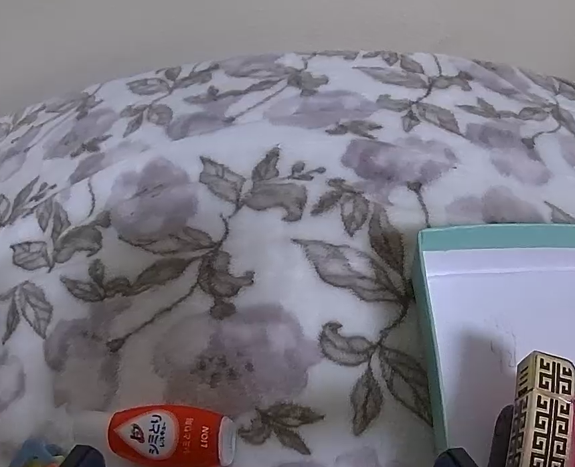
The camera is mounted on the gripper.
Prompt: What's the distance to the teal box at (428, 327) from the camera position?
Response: Its depth is about 14.9 centimetres.

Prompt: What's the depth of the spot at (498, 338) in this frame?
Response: 16.5 centimetres from the camera.

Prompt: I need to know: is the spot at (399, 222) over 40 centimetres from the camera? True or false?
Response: False

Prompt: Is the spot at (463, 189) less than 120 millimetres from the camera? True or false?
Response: False

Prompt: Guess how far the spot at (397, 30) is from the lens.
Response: It's 33.0 centimetres away.

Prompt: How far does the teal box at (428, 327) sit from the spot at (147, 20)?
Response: Just about 36.7 centimetres.

